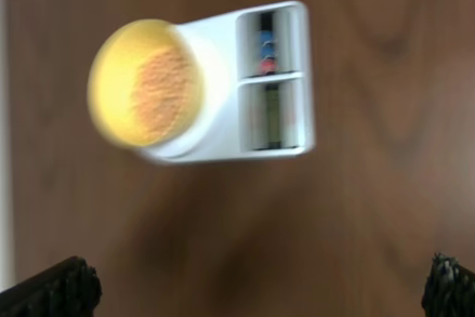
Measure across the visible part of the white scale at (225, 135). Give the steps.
True span ≈ 15.3 cm
Edge pixels: (219, 15), (227, 158)
Span in the image = √((227 - 219)² + (158 - 15)²) = 143 px
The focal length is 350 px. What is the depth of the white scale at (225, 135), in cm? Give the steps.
Depth = focal length × true span / span in the image = 350 × 15.3 / 143 = 37.4 cm
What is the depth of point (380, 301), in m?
0.307
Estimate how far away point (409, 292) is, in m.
0.298
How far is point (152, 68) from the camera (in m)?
0.369
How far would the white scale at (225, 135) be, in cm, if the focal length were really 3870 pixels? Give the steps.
Depth = focal length × true span / span in the image = 3870 × 15.3 / 143 = 414.1 cm
